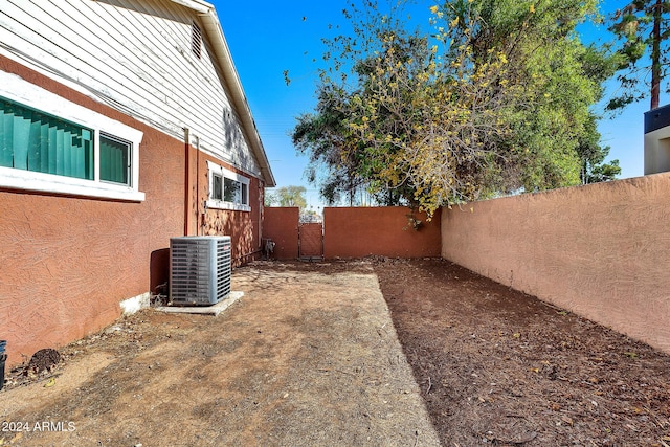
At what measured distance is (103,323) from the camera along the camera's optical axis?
3.65 metres

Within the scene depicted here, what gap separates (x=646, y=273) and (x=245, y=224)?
845cm

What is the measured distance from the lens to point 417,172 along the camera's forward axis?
23.2ft

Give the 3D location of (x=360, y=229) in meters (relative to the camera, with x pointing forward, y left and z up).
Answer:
(11.35, -0.96, -0.24)

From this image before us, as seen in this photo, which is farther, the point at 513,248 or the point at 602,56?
the point at 602,56

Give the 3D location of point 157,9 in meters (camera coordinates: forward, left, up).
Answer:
(5.01, 2.94, 3.53)

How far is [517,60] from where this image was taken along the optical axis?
8773 mm

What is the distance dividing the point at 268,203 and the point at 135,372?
29.5 meters

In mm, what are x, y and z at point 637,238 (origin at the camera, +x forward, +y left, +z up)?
(3336, -3326, -161)

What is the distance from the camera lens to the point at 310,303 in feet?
17.1

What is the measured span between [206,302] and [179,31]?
4.96 meters

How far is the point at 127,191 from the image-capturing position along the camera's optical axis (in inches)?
160

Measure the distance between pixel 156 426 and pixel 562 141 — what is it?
37.9 feet

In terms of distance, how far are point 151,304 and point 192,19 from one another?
18.0 ft

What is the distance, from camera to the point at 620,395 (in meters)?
2.37

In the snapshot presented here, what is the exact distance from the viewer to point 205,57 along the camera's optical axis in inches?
262

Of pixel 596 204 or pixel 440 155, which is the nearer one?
pixel 596 204

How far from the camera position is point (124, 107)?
4113 mm

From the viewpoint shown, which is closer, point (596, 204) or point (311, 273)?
point (596, 204)

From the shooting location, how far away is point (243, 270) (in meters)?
8.23

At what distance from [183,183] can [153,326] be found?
2.75 meters

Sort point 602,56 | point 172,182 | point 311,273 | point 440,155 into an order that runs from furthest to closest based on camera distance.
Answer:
point 602,56 → point 311,273 → point 440,155 → point 172,182

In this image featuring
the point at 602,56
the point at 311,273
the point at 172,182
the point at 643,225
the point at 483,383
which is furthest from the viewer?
the point at 602,56
